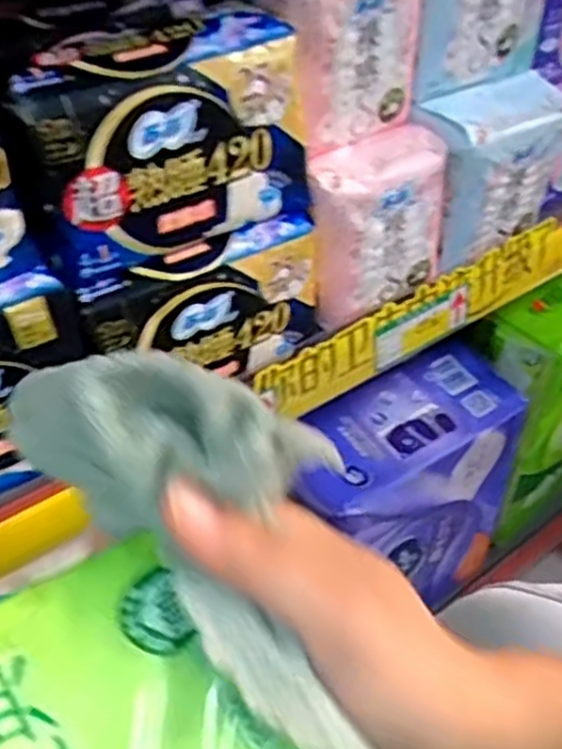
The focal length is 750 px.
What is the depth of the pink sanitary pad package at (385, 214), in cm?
48.0
